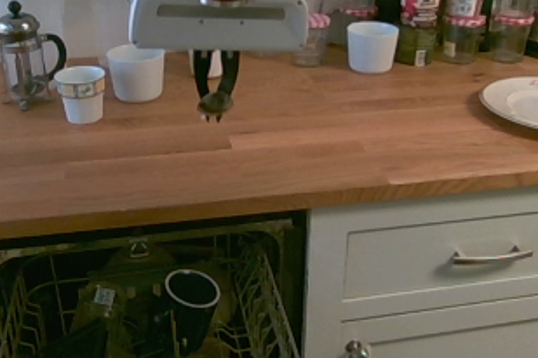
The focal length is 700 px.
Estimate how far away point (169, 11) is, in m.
0.783
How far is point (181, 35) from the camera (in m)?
0.800
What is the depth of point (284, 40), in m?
0.823
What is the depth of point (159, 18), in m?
0.785
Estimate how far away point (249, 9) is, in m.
0.798
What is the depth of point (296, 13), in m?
0.801
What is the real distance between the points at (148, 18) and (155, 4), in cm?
1.8
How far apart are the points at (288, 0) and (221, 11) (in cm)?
7.6
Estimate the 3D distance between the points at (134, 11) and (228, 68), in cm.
13.4
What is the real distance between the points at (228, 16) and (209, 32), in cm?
2.9
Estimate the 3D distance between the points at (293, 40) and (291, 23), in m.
0.023
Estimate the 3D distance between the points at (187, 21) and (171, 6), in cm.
2.5
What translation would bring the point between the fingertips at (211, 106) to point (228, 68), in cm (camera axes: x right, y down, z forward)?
2.3, -4.5, -3.8
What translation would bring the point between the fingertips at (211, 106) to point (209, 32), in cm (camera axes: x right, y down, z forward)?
0.2, -8.3, -7.5
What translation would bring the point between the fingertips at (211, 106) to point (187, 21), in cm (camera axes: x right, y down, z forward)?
-2.3, -9.3, -8.6
